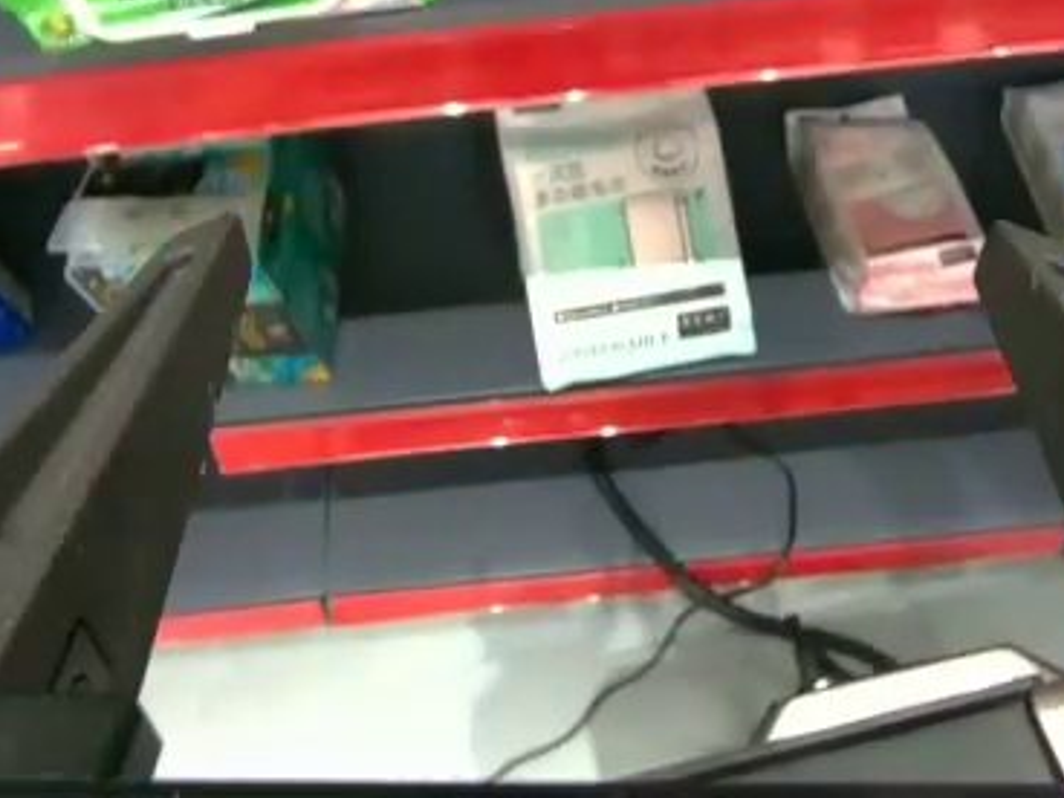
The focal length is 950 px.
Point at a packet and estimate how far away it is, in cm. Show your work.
Pixel: (628, 252)
Edges: (518, 252), (728, 214)
Size in the image = sqrt((728 - 518)^2 + (252 - 214)^2) = 213 px
Real size ≈ 17.3 cm
Distance from the camera = focal length * real size / size in the image = 950 * 17.3 / 213 = 77.2 cm
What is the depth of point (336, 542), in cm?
114.5
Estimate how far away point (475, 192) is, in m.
0.898
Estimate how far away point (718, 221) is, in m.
0.768
